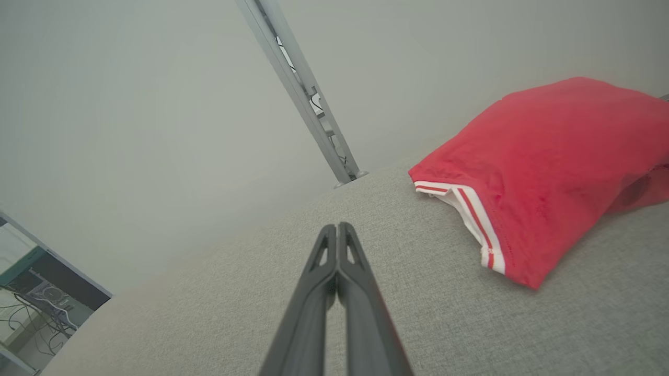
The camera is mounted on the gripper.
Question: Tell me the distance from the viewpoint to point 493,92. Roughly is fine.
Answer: Estimated at 63 cm.

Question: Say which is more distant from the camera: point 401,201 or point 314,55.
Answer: Farther: point 314,55

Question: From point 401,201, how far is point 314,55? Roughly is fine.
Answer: Around 46 cm.

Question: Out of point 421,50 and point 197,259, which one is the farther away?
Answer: Point 421,50 lies farther out.

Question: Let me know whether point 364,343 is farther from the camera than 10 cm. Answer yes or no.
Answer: No.

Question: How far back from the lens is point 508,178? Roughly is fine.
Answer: The camera is 20 cm from point 508,178.

